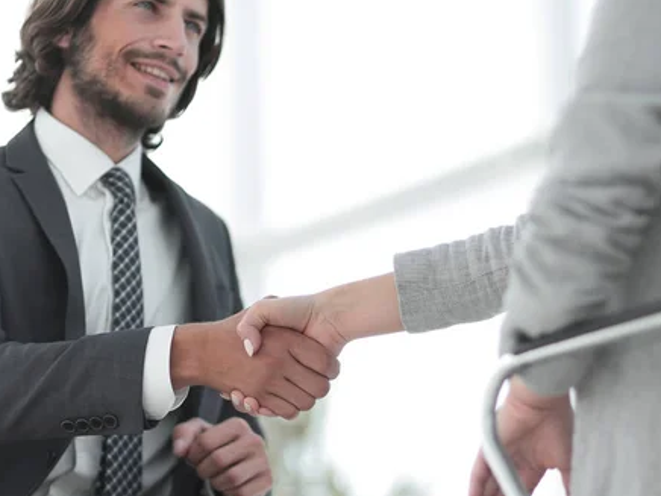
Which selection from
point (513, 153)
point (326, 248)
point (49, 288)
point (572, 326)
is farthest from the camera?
point (326, 248)

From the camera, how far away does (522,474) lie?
1585mm

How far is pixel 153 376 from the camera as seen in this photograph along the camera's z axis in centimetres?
196

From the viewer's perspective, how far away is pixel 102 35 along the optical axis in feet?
8.96

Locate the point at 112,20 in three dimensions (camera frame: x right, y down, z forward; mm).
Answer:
(-507, -530, 2738)

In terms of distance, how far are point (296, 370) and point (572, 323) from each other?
102 centimetres

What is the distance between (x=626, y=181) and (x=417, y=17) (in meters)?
4.07

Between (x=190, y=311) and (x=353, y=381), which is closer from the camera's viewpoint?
(x=190, y=311)

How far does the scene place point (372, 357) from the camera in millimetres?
4908

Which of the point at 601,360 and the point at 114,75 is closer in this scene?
the point at 601,360

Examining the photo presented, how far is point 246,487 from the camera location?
2360 mm

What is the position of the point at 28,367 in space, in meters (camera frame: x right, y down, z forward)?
(-0.51, 0.20, 1.98)

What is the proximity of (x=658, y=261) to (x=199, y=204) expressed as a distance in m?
1.68

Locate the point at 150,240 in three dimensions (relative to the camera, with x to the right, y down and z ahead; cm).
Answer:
(-39, -2, 257)

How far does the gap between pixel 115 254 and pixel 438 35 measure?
2.79 metres

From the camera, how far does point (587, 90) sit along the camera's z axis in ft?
3.91

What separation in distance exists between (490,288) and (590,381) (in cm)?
55

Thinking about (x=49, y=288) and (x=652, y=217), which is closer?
(x=652, y=217)

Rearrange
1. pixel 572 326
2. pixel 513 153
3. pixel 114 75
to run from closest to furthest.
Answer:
1. pixel 572 326
2. pixel 114 75
3. pixel 513 153

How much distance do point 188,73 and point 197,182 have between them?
317cm

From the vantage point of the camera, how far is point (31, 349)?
78.9 inches

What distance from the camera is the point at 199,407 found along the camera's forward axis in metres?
2.42

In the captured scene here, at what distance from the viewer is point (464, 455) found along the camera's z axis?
4.48 m
